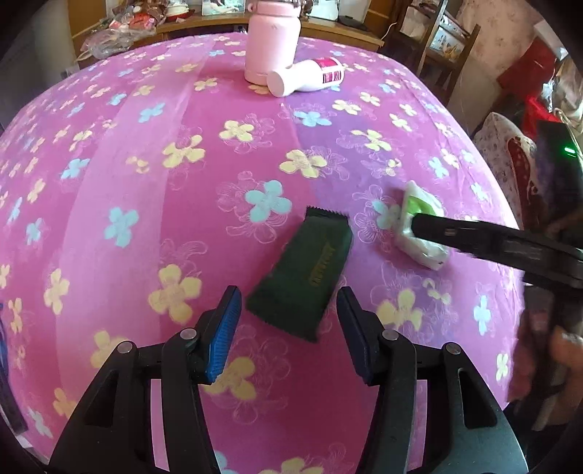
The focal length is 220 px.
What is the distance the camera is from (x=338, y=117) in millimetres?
251

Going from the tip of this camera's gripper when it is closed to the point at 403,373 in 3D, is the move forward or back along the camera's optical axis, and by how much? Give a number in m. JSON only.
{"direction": "back", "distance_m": 0.075}

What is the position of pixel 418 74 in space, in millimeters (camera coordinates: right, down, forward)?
(769, -971, 895)

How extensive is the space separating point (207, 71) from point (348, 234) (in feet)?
1.118

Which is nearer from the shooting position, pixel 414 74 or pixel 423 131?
pixel 423 131

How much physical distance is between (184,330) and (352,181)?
18.6 cm

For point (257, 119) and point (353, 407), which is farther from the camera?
point (257, 119)

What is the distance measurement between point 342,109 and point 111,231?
30.1 centimetres

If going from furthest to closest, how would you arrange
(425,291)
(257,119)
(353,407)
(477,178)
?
(477,178), (257,119), (425,291), (353,407)

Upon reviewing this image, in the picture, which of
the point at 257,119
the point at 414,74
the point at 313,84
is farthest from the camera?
the point at 414,74

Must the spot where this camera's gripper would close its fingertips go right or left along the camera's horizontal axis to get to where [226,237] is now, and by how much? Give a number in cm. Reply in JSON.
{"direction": "left", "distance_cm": 4.6}

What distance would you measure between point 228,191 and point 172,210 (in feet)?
0.162

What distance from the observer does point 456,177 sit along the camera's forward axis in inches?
9.81

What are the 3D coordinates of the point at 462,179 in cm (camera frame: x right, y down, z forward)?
(25.9, -8.7, 25.2)

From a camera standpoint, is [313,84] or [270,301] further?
[313,84]

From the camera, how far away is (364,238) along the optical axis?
0.582 ft

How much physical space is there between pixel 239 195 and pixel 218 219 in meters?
0.027

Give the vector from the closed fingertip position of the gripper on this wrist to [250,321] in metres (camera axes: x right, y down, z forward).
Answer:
(-0.025, 0.019, 0.007)

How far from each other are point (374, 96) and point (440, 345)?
1.214 ft

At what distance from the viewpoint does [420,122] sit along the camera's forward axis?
298mm

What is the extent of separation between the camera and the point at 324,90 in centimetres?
28.0

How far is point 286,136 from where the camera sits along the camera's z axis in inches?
8.53

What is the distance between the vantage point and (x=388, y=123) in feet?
0.886

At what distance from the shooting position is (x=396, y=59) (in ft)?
3.371

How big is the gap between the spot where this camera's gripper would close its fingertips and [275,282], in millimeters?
13

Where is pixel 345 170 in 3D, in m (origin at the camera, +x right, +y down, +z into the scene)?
(0.056, -0.067, 0.208)

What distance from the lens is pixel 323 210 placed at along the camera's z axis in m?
0.166
